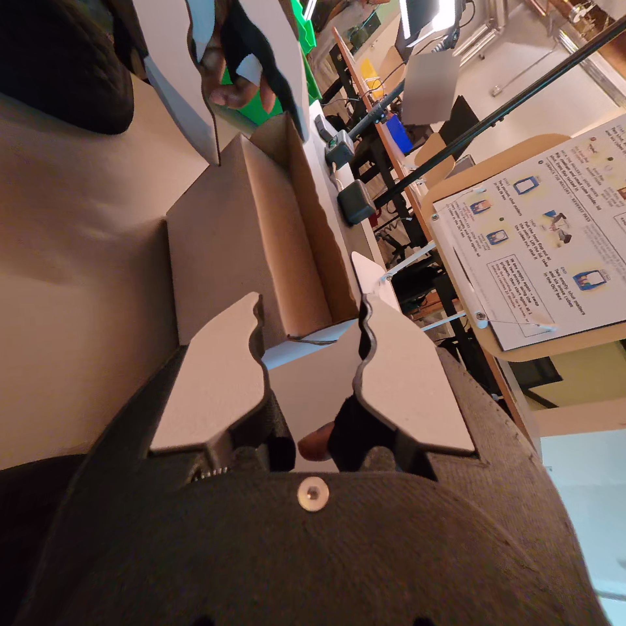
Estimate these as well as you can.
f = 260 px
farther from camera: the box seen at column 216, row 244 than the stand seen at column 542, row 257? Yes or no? no
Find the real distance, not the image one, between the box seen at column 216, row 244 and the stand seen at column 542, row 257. About 0.467 m, straight-line.
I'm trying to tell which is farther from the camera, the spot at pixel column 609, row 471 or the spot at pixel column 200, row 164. The spot at pixel column 609, row 471, I'd say.
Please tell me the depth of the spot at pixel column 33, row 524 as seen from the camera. 0.109 m or so.
